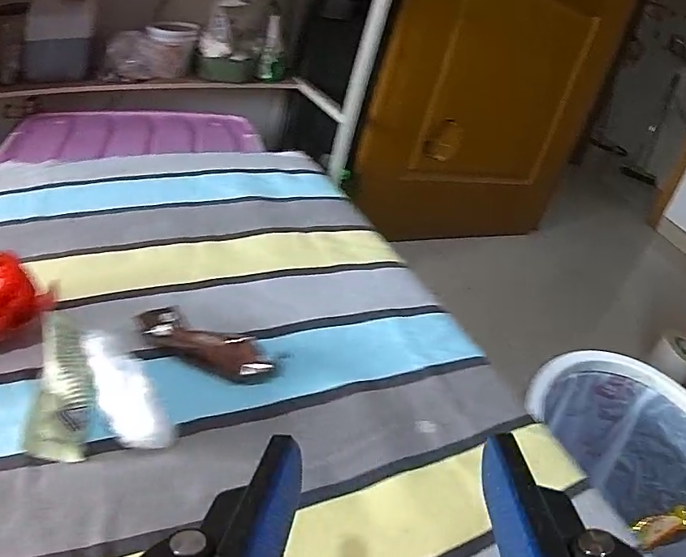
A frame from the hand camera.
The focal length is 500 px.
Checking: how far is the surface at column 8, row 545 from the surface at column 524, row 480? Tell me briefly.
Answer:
They're about 19.2 cm apart.
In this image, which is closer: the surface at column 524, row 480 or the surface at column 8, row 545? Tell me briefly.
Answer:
The surface at column 524, row 480 is nearer.
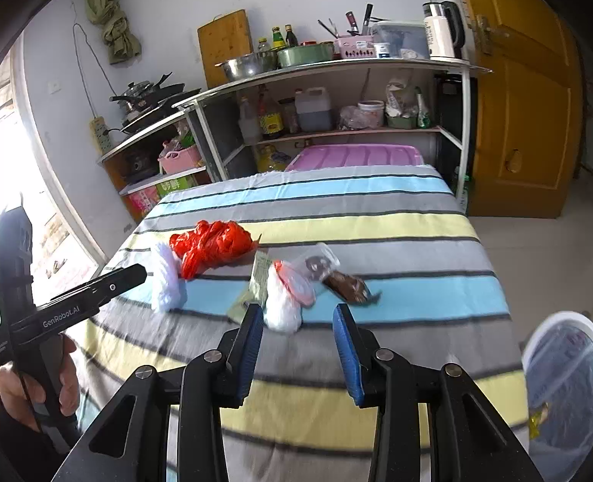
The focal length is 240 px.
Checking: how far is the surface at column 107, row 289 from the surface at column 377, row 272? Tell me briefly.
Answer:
They're about 23.7 cm apart.
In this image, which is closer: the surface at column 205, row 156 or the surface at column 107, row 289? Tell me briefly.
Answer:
The surface at column 107, row 289 is nearer.
